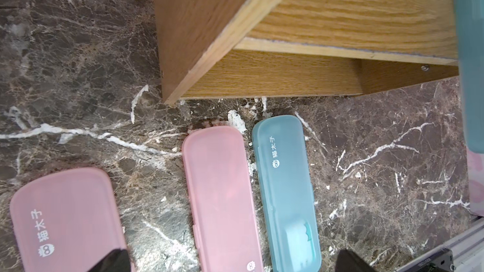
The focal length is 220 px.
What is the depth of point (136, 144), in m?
0.235
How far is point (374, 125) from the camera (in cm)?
39.3
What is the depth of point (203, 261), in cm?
24.8
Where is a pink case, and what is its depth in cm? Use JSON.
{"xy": [213, 150], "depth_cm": 25.2}
